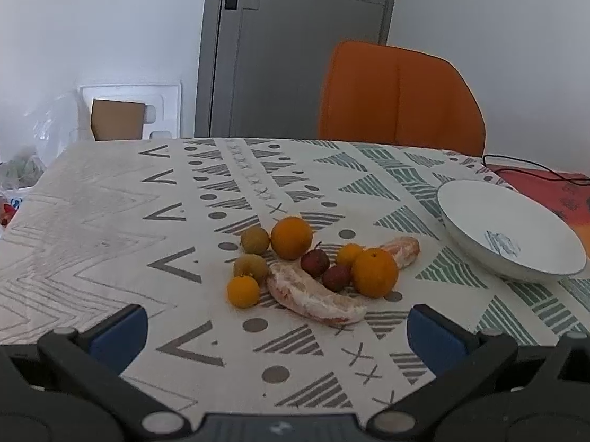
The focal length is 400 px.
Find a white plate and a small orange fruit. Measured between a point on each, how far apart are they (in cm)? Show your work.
White plate: at (505, 229), depth ≈ 45.1 cm
Small orange fruit: at (376, 270), depth ≈ 31.5 cm
Offset in the image plane ≈ 21.4 cm
Depth offset = 45.1 − 31.5 = 13.6 cm
Total distance = √(offset in the image plane² + depth offset²) = √(21.4² + 13.6²) = 25.4 cm
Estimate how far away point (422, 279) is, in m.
0.352
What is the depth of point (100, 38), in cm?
144.7
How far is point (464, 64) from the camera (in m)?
1.283
